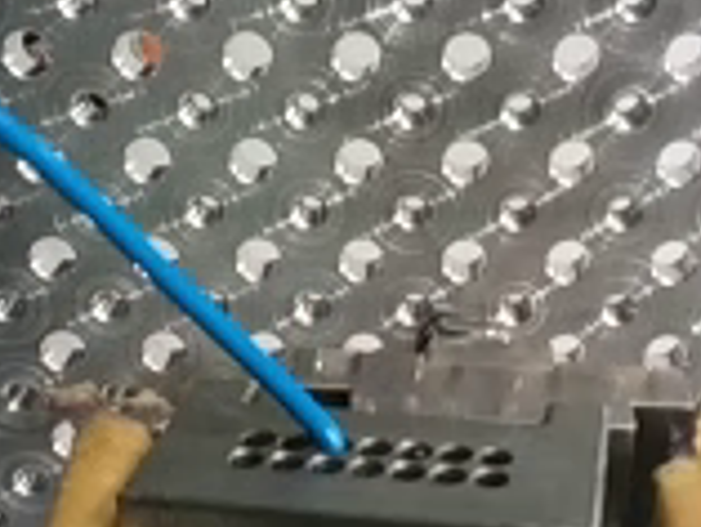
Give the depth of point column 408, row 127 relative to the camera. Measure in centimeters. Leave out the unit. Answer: 25.1
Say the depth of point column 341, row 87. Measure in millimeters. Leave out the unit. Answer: 249
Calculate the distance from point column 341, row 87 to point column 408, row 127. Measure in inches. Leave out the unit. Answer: 0.6
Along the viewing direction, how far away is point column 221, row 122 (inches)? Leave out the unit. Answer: 10.0
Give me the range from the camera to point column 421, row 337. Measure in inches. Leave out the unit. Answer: 10.5
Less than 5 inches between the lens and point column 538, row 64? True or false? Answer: false
